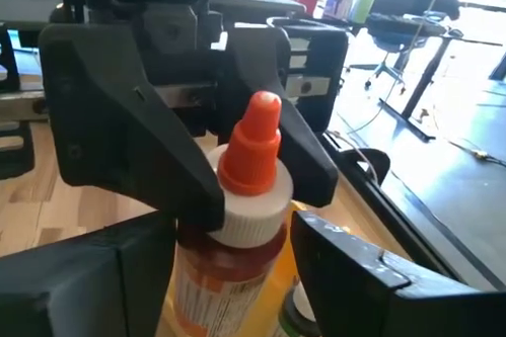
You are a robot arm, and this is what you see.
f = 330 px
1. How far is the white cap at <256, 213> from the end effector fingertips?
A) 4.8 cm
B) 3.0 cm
B
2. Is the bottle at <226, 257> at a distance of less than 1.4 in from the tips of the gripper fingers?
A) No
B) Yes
B
